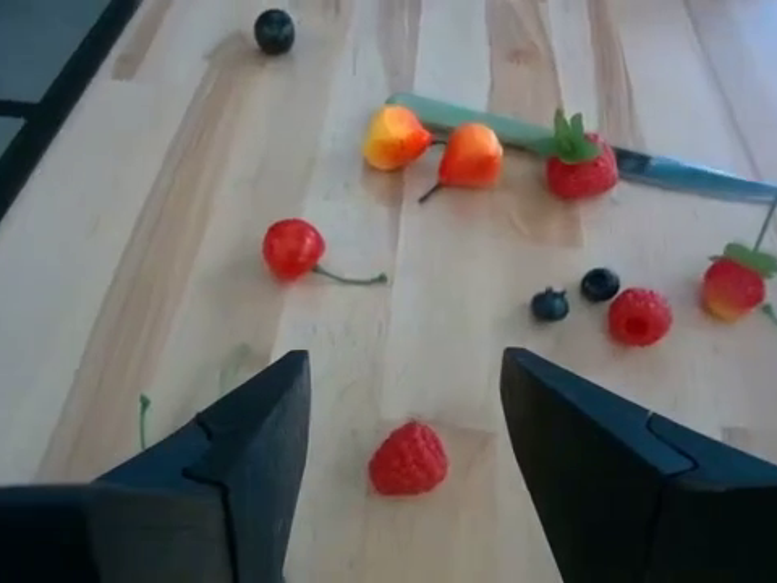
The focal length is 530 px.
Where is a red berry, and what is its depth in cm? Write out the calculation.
Pixel: (408, 467)
Edge pixels: (373, 486), (441, 441)
Apparent size = √((441 - 373)² + (486 - 441)²) = 82 px
Real size ≈ 2.8 cm
Distance = focal length × real size / apparent size = 530 × 2.8 / 82 = 18.1 cm
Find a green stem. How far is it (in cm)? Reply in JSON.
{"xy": [379, 277], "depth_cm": 23.5}
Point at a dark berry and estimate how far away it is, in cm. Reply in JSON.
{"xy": [599, 285], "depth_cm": 22.8}
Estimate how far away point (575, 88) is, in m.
0.311
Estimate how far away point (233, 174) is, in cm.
26.6
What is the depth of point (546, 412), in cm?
9.2
